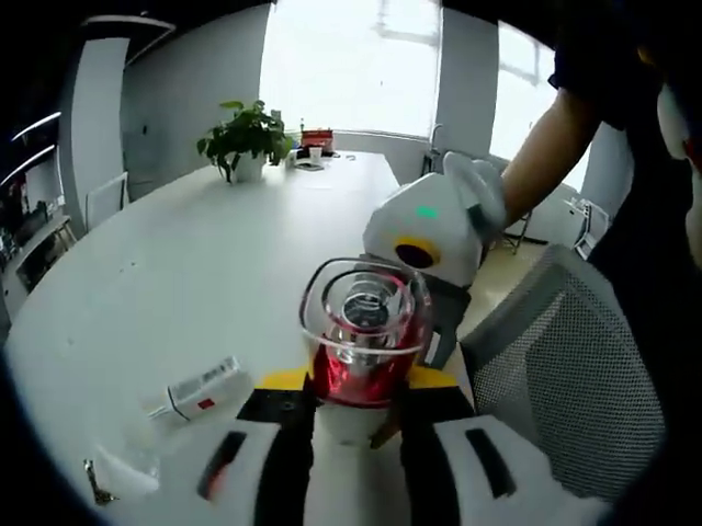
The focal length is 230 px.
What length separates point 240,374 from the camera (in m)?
0.176

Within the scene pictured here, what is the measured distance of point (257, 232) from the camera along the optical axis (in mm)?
450

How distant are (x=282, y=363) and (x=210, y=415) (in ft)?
0.328

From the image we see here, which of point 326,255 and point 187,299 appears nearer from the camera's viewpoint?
point 187,299

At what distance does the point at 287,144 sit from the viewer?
0.842m

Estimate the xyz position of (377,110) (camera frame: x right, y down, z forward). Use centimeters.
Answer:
(21.9, -150.2, 192.7)

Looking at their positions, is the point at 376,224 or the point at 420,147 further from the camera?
the point at 420,147

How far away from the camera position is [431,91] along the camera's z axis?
1767mm

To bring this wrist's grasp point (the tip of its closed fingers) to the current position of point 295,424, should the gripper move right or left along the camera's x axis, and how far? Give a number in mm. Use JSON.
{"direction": "left", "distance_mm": 18}

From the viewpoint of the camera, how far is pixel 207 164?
2.111m

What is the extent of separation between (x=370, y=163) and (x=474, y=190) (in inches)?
48.56

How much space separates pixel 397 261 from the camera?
0.141m

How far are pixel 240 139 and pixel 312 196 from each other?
37.1 centimetres

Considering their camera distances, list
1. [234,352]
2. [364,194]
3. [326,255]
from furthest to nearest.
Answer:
[364,194], [326,255], [234,352]

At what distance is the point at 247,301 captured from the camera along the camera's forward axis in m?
0.286

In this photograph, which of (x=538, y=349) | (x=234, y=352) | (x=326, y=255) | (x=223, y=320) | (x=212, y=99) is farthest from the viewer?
(x=212, y=99)

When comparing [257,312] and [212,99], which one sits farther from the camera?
[212,99]

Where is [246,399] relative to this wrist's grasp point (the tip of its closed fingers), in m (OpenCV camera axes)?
(-0.103, 0.082, 0.052)

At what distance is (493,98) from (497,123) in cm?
29.8

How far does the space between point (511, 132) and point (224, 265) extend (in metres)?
2.890

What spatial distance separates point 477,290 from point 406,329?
177.7 cm

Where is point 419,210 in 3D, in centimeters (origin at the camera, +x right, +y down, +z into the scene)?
(3.3, -2.7, 11.5)

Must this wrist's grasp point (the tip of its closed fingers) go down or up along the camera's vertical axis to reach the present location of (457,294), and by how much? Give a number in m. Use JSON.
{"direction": "up", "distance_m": 0.027}

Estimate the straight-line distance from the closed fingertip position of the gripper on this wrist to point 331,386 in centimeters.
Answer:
4.2

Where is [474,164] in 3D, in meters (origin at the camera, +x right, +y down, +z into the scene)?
(0.072, -0.059, 0.118)

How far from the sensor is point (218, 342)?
0.738ft

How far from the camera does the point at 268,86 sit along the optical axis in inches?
68.79
